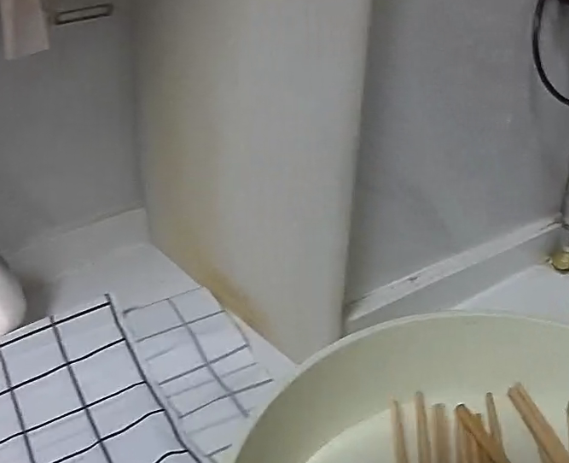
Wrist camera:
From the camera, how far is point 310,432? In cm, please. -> 25.3 centimeters
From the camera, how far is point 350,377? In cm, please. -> 26.5 centimeters
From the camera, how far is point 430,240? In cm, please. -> 39.4 centimeters
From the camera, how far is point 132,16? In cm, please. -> 44.5 centimeters
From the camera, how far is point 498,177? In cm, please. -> 41.7 centimeters
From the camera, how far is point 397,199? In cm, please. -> 35.2 centimeters
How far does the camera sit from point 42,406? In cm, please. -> 32.2 centimeters
